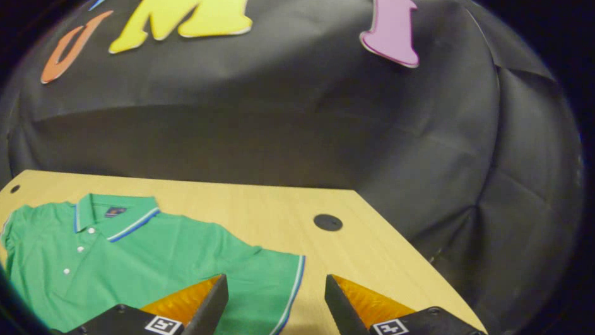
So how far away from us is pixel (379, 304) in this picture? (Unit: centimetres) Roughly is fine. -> 8 cm
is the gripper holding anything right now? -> No, nothing between the fingers.
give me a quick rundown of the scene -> A short-sleeved garment is spread out on a light wood table with dark round spots on its surface. Black sheeting hangs behind the table with colourful cutout letters on it, partly cropped at the top. Two gripper fingers with orange pads and printed markers show at the bottom.
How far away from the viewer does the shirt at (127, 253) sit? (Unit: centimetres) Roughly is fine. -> 16 cm
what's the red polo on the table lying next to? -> The polo is green, not red; it's by the gripper fingers.
